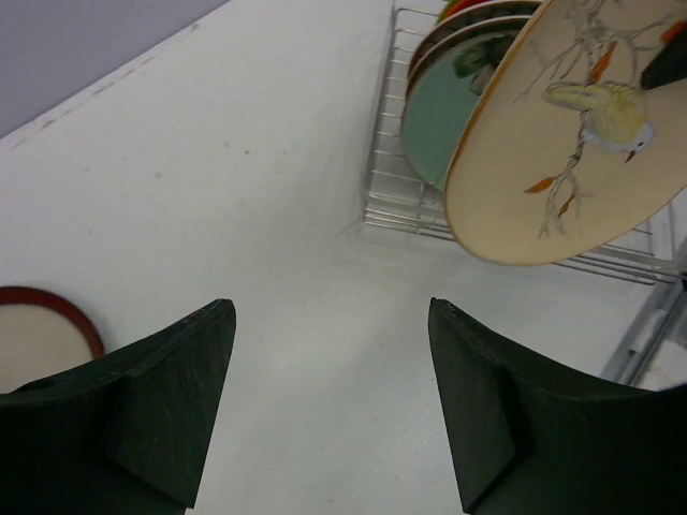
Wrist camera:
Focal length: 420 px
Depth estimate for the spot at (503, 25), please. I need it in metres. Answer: Around 0.372 m.
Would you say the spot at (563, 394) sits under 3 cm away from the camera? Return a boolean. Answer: False
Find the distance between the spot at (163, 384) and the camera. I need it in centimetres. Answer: The camera is 9.4 cm from the spot at (163, 384).
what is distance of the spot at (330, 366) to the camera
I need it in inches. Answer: It's about 17.5 in away.
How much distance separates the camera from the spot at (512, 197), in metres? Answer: The spot at (512, 197) sits about 0.264 m away.
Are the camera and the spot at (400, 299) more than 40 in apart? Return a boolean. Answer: False
